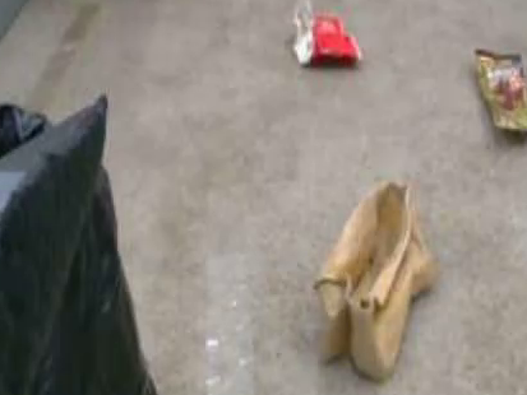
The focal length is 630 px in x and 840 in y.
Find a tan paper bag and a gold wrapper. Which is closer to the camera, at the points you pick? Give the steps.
Tan paper bag: at (375, 278), depth: about 63.3 cm
Gold wrapper: at (507, 92), depth: about 95.5 cm
Compare the depths: 63.3 < 95.5
Closer: tan paper bag
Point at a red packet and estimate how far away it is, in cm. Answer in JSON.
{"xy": [326, 42], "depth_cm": 106.4}
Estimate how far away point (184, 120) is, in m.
0.965
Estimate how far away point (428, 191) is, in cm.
79.9
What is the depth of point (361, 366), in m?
0.589
